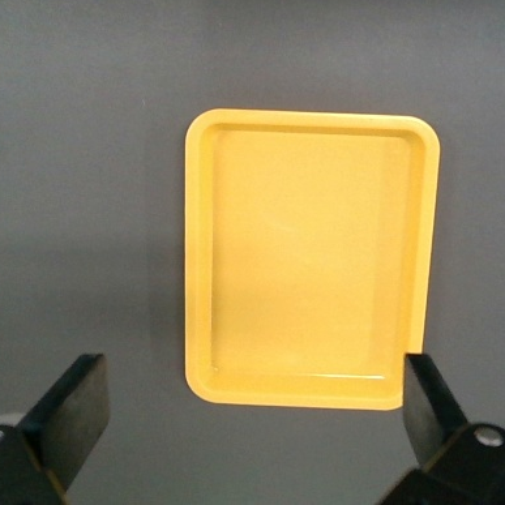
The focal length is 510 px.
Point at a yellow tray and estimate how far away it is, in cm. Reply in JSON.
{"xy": [311, 205], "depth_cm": 56.1}
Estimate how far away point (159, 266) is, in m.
0.582
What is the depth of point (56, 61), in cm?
54.8
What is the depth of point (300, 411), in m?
0.607
